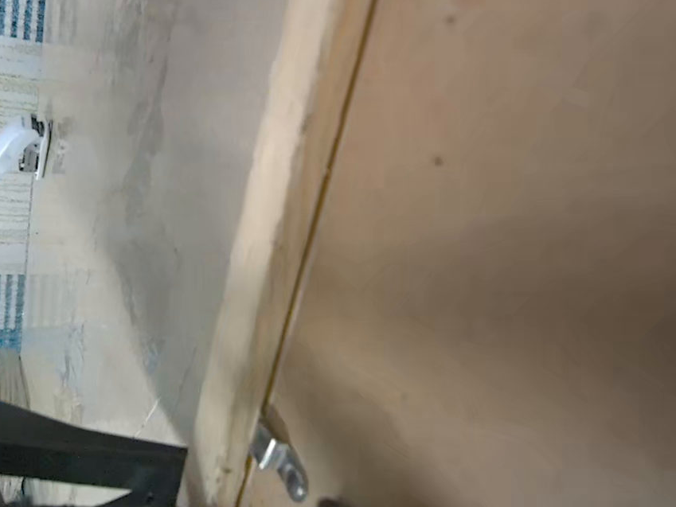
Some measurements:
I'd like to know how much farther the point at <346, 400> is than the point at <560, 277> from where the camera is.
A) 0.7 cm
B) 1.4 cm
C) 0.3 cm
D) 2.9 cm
D
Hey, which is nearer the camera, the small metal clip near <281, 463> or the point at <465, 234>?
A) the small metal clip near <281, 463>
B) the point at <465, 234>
B
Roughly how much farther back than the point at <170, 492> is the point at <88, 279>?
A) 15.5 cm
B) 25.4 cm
A
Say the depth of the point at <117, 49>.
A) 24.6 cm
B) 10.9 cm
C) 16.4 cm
A
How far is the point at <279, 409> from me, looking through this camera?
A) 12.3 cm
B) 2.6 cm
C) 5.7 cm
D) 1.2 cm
A
